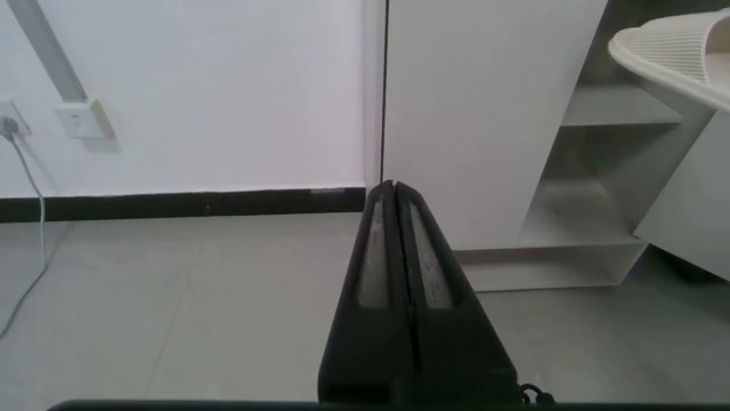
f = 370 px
(1) Compared with the spot at pixel 485,203, is the floor seen at 171,308 farther from the camera? Return JSON.
Solution: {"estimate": true}
(2) Is the spot at pixel 208,86 less than 40 cm from the camera? Return JSON.
Solution: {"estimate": false}
(3) Camera-to-spot at pixel 234,266 range (centimetres)? Roughly is fine. Return JSON.
Solution: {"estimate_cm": 89}
(4) In the actual world, the floor seen at 171,308 is how far from the spot at pixel 582,145 (centimetres)? Roughly is fine. Return JSON.
Solution: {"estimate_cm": 105}
(5) Work out how far the spot at pixel 216,25 is from the camera's viewpoint. In centimetres, please. Roughly is fine. Return JSON.
Solution: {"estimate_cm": 73}
(6) From the spot at pixel 234,266, how far is the spot at pixel 485,203 (centimetres)? Roughly is fine. Return JSON.
Solution: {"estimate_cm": 59}
